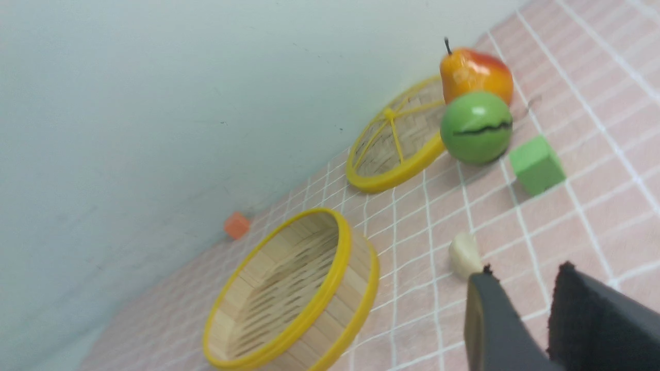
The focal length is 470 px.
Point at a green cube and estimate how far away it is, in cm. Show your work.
Position in the image: (532, 157)
Edge pixels: (524, 144), (549, 187)
Apparent span = √((549 - 524)² + (187 - 144)²) = 50 px
Actual span ≈ 4.6 cm
Depth = focal length × actual span / apparent span = 470 × 4.6 / 50 = 43.2 cm
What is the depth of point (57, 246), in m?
0.925
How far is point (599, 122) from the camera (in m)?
0.445
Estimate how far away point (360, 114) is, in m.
0.806
